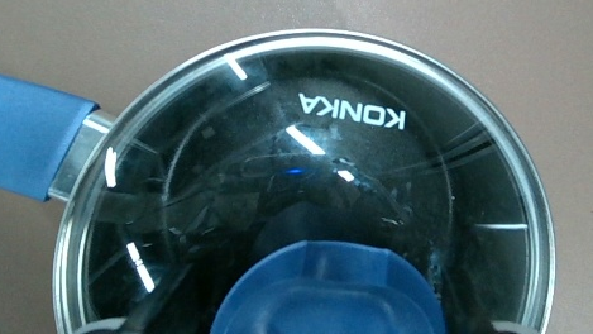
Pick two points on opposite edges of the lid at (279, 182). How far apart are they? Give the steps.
Physical span ≈ 15.5 cm
Edges: (77, 187), (536, 177)
Span in the image = √((536 - 77)² + (187 - 177)²) = 459 px
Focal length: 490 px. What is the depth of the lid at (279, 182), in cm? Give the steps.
Distance from the camera = focal length × physical span / span in the image = 490 × 15.5 / 459 = 16.5 cm
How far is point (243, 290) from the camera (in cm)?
12.2
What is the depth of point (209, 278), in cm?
16.0
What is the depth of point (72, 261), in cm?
16.1
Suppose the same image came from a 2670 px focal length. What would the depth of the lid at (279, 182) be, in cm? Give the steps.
Distance from the camera = focal length × physical span / span in the image = 2670 × 15.5 / 459 = 90.2 cm
